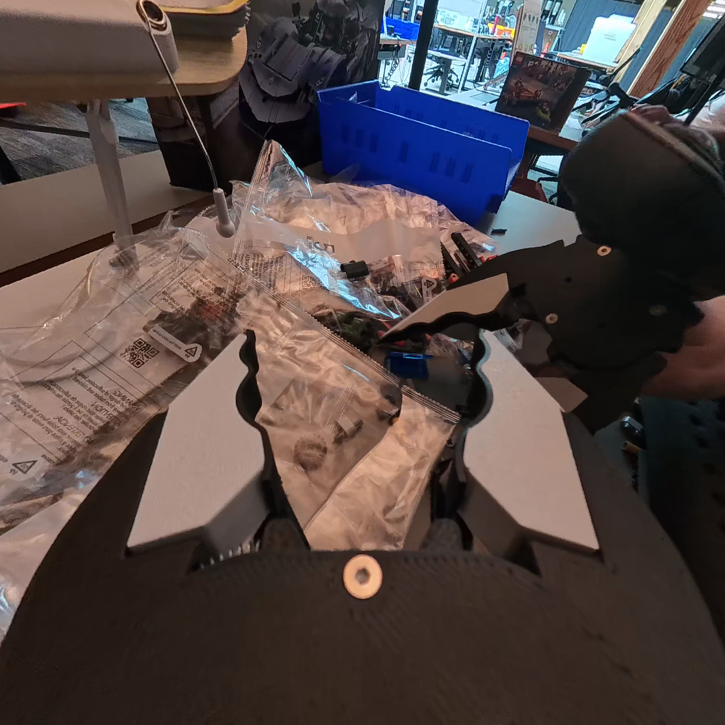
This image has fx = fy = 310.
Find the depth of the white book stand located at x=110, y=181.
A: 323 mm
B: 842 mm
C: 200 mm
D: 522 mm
C

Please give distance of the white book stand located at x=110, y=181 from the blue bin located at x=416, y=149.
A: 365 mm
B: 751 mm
A

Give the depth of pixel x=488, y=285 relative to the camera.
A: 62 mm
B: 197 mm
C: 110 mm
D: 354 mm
B

